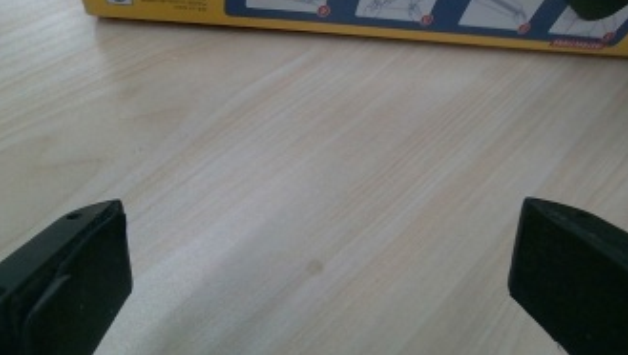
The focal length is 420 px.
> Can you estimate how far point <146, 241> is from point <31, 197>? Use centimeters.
Close to 4.6 cm.
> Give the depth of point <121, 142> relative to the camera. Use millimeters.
162 mm.
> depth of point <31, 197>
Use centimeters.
Approximately 14.4 cm.
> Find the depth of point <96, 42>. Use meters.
The camera is 0.182 m from point <96, 42>.
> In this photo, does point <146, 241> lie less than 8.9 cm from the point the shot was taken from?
no
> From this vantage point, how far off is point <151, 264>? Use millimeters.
I'd say 143 mm.
